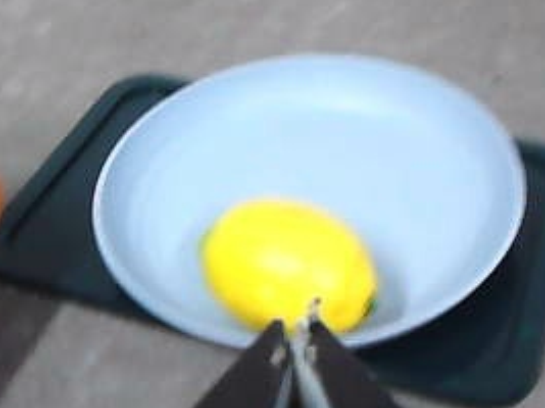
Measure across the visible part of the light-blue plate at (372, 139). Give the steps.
Real size ≈ 19.4 cm
Opposite edges: (94, 200), (523, 200)
Size in pixels = 523 − 94 = 429 px
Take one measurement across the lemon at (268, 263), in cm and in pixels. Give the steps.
Real size ≈ 6.8 cm
Opposite edges: (202, 262), (372, 266)
Size in pixels = √((372 − 202)² + (266 − 262)²) = 170 px
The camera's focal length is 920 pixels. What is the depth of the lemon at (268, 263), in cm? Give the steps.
Distance = focal length × real size ÷ size in pixels = 920 × 6.8 ÷ 170 = 36.8 cm
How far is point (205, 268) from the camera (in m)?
0.377
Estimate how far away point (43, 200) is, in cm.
46.8
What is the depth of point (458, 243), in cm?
41.3
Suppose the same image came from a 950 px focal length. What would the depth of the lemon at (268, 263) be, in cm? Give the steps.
Distance = focal length × real size ÷ size in pixels = 950 × 6.8 ÷ 170 = 38.0 cm
